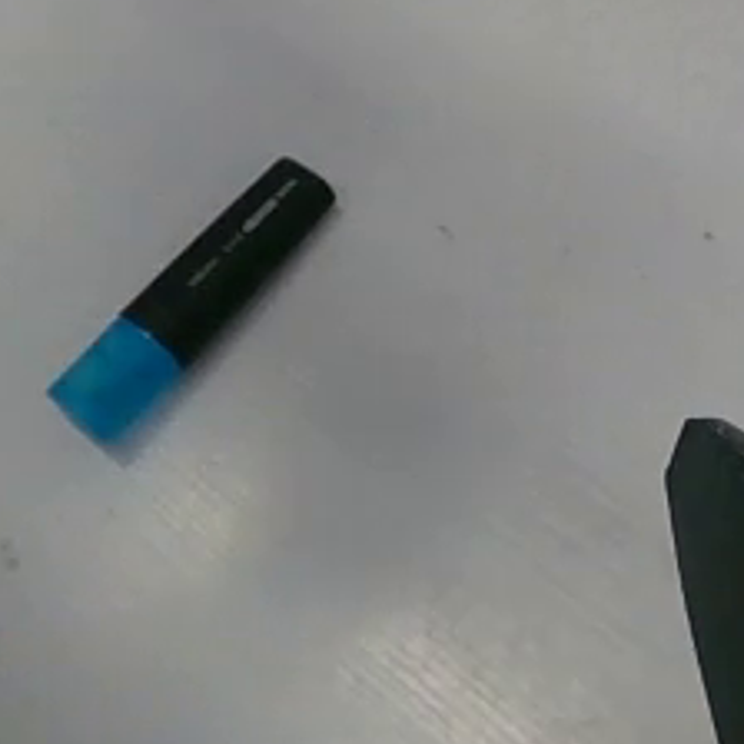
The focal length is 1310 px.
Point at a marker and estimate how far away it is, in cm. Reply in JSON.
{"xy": [190, 307], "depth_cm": 38.7}
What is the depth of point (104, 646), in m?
0.356
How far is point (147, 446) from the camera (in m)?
0.383
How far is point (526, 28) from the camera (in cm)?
43.1
